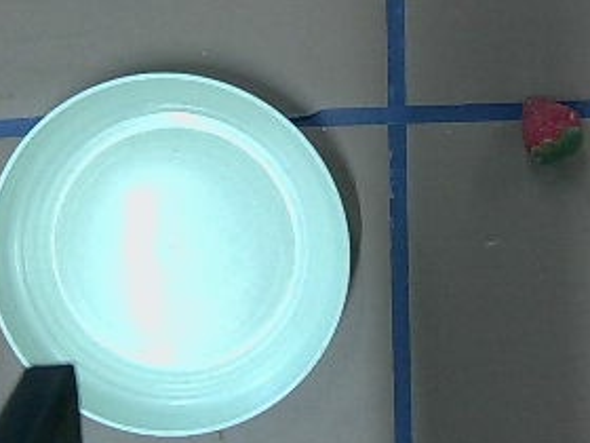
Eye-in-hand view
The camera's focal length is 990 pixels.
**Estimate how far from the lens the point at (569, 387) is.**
56.4 centimetres

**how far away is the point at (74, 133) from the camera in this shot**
53.2 centimetres

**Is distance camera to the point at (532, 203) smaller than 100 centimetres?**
yes

